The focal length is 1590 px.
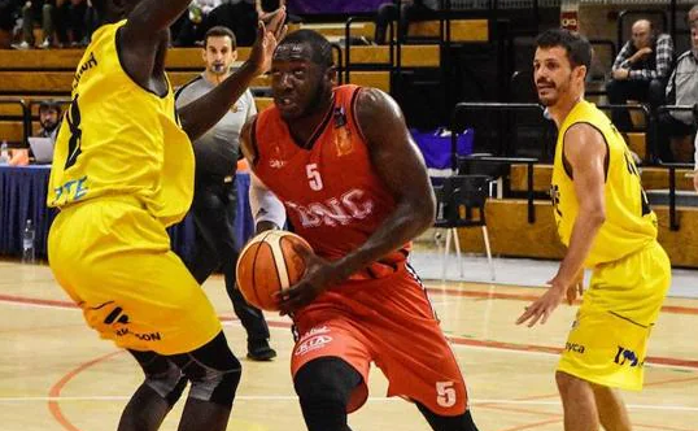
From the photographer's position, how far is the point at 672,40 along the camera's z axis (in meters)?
16.6

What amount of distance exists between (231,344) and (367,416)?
2.69m

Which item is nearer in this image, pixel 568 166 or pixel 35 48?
pixel 568 166

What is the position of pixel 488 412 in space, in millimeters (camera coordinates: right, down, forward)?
(698, 983, 7975)

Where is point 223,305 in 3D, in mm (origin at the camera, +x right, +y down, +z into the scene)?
(-982, 708, 12502)

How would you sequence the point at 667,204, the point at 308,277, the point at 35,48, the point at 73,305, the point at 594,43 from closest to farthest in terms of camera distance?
the point at 308,277, the point at 73,305, the point at 667,204, the point at 594,43, the point at 35,48

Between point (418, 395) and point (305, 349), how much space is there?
1.49 feet

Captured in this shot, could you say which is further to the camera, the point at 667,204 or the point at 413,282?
the point at 667,204

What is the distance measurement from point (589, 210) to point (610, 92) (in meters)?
10.9

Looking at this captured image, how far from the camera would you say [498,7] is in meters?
20.4

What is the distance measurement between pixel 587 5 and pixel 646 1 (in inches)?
31.6

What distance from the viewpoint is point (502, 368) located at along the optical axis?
9.43 metres

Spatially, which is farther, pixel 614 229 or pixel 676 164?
pixel 676 164

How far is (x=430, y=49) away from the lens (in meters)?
19.5

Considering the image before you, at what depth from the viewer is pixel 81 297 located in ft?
17.5

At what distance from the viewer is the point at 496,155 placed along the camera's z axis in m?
18.2

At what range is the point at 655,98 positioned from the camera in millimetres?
15815

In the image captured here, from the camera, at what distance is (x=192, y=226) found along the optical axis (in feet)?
48.0

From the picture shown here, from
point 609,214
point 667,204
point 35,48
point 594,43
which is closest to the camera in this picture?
point 609,214

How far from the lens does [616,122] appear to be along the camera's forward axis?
16454 millimetres

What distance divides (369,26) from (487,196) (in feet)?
20.7

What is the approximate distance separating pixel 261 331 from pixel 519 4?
451 inches

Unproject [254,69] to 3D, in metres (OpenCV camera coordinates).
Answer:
(-0.34, -0.53, 5.78)
